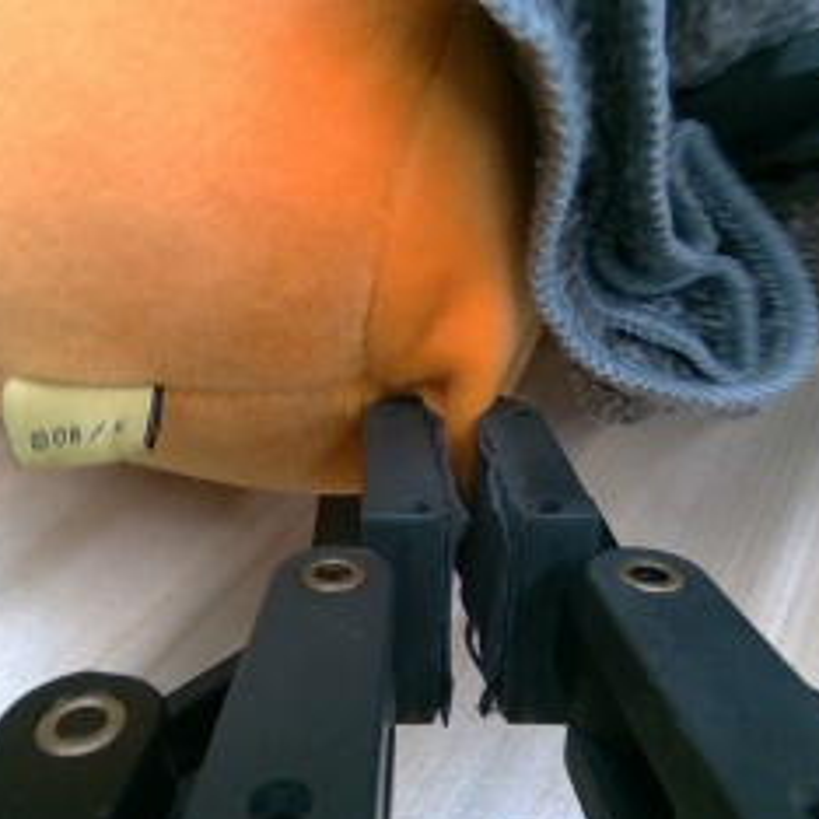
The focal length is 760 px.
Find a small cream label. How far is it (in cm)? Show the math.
Location: (78, 421)
Opposite edges: (5, 423), (159, 423)
Size in pixels = 159 - 5 = 154 px
True size ≈ 1.9 cm
Distance = focal length · true size / size in pixels = 760 · 1.9 / 154 = 9.4 cm
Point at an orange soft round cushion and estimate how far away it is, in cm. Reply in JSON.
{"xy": [75, 194], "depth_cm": 8.7}
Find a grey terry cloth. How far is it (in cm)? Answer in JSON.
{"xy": [670, 225], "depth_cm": 11.0}
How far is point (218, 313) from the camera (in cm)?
9.5
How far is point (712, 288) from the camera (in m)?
0.117
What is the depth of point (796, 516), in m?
0.170
